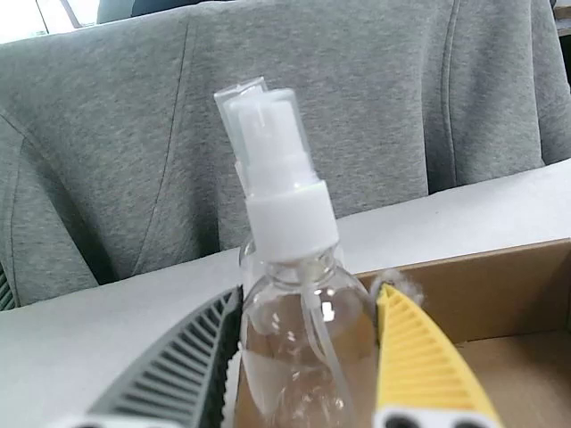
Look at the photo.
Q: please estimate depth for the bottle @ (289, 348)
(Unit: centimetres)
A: I'd say 11.5 cm.
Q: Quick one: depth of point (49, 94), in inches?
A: I'd say 12.1 in.
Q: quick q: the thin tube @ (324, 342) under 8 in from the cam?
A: Yes
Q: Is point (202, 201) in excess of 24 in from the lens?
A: No
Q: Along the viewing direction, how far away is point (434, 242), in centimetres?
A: About 33.7 cm from the camera.
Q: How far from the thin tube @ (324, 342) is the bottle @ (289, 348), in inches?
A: Estimated: 0.4 in.
